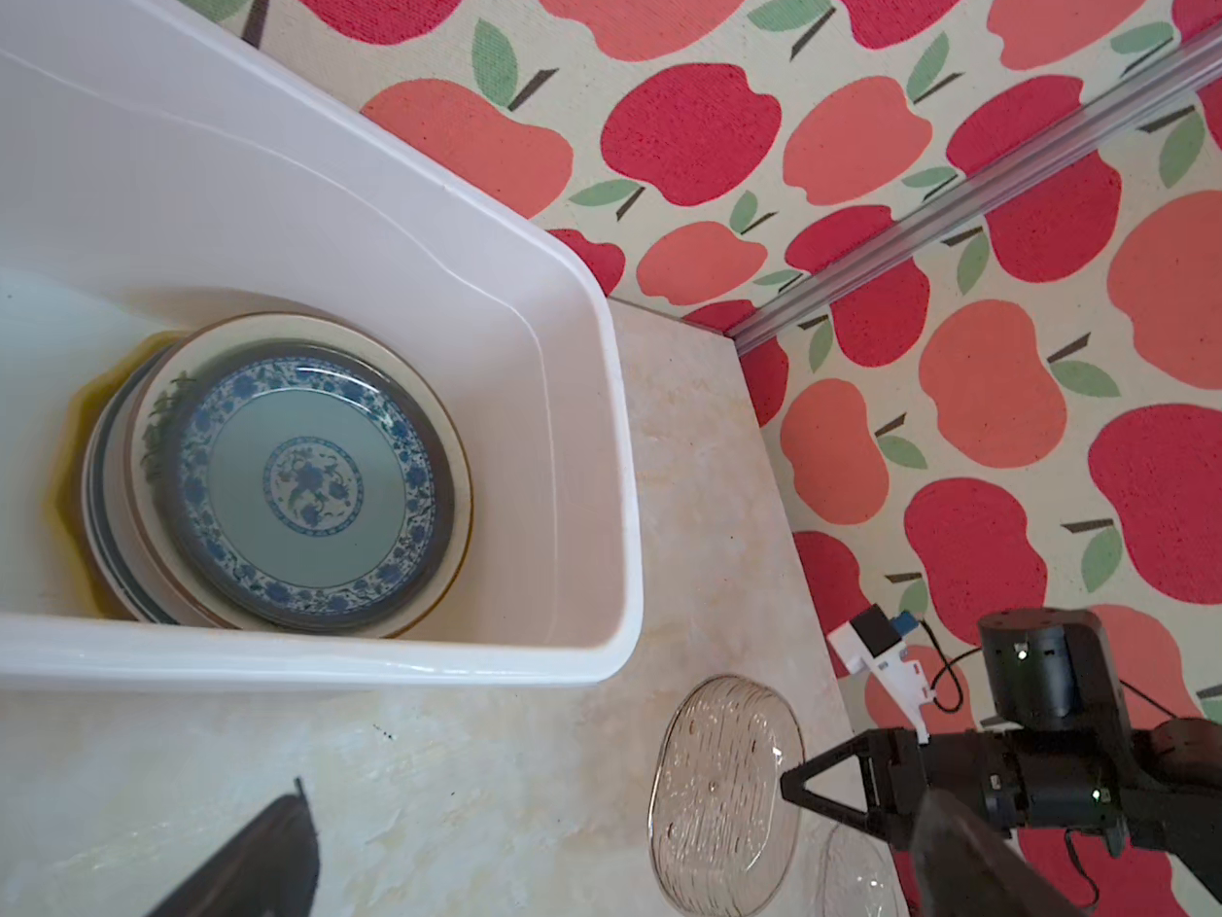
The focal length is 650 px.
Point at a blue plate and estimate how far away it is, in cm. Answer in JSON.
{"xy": [307, 481], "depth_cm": 35.5}
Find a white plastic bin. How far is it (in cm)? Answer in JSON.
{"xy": [9, 174], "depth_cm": 28.4}
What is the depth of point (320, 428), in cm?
37.0
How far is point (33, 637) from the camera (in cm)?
15.9
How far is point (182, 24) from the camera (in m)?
0.250
